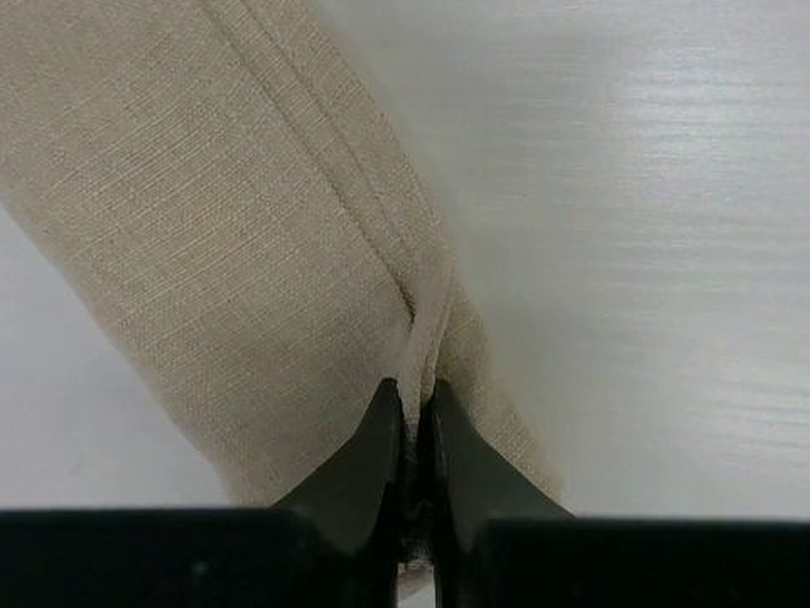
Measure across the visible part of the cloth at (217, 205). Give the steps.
Real size ~ 8.2 cm
Opposite edges: (88, 307), (363, 92)
Apparent size = sqrt((363 - 88)**2 + (307 - 92)**2) = 349 px
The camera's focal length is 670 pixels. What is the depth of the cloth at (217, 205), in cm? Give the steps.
Distance from the camera = focal length * real size / apparent size = 670 * 8.2 / 349 = 15.7 cm
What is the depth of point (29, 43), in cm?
14.5
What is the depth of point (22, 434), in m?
0.198
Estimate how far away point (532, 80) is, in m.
0.148
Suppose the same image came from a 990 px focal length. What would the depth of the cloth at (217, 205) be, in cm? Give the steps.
Distance from the camera = focal length * real size / apparent size = 990 * 8.2 / 349 = 23.3 cm
